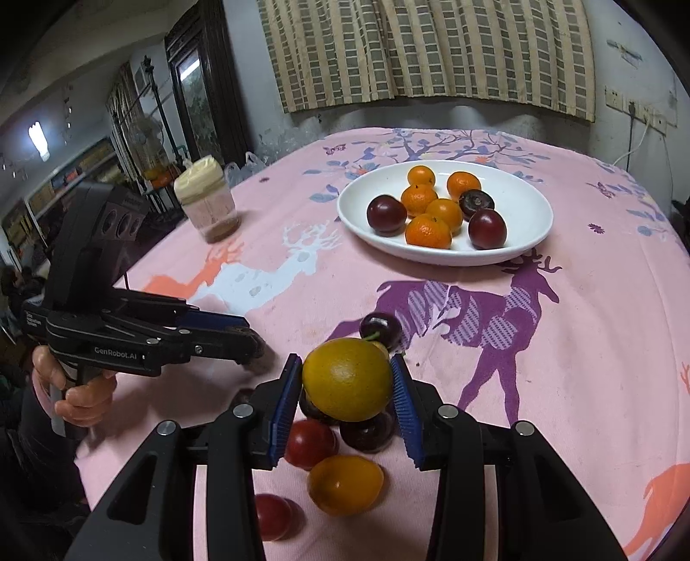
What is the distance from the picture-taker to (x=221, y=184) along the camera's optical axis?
33.6 cm

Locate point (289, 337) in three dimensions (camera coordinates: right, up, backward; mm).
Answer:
(-47, -36, -213)

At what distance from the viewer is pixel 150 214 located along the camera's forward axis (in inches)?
107.83

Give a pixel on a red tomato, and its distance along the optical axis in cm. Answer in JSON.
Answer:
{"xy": [310, 443], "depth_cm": 12.4}

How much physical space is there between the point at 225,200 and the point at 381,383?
36.0 centimetres

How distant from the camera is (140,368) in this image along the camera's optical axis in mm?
99

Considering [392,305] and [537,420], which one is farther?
[392,305]

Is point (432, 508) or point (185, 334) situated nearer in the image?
point (432, 508)

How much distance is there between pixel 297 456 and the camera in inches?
4.73

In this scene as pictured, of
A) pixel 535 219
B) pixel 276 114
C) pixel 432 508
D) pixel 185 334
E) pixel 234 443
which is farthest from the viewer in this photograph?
pixel 276 114

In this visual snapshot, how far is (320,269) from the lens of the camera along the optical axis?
0.875 ft

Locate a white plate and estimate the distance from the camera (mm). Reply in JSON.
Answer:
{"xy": [517, 203], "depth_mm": 271}

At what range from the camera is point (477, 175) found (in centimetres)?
32.9

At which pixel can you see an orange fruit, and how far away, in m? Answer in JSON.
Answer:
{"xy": [345, 484], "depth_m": 0.102}

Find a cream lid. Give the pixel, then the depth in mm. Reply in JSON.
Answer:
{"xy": [200, 178], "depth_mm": 308}

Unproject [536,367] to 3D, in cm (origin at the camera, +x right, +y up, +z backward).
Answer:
(13.1, -5.0, -14.4)

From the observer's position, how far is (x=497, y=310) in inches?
7.31

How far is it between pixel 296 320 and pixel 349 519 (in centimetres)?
16.2

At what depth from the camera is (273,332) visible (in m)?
0.220

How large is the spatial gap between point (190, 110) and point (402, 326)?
1.975m

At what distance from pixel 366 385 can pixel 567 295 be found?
0.205m

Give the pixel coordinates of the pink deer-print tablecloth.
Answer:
(582, 345)

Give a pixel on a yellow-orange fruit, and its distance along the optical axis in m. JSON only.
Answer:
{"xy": [347, 377], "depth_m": 0.099}
